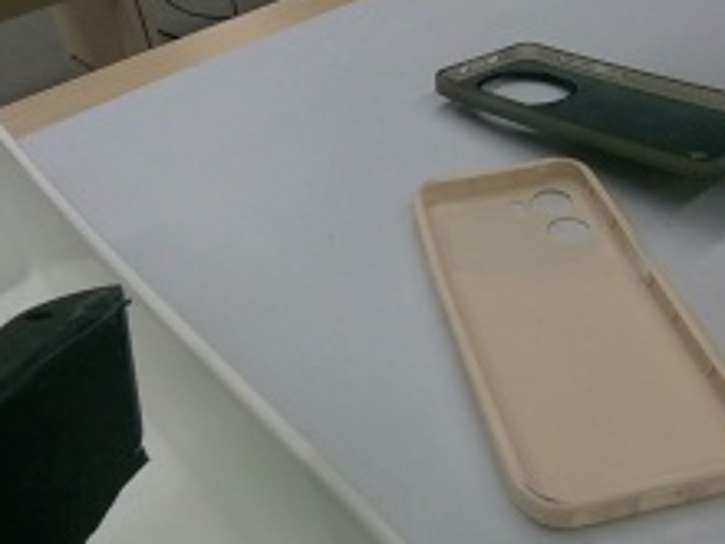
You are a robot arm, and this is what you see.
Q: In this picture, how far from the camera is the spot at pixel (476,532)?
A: 20.7 cm
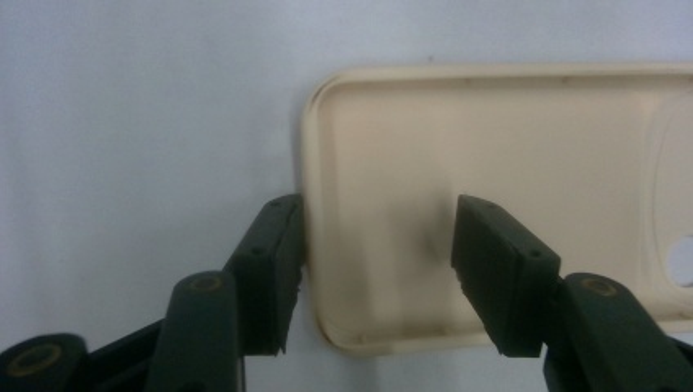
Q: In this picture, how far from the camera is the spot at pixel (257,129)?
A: 10.6 cm
